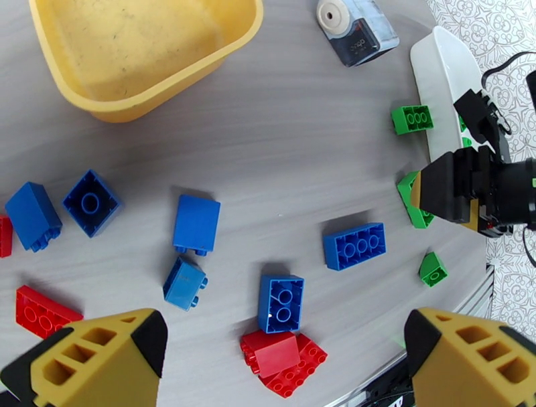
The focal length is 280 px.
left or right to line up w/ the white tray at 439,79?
Right.
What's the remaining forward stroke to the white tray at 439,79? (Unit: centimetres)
27.6 cm.
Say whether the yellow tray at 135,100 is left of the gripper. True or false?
True.
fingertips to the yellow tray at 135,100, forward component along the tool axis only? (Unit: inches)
3.6 in.
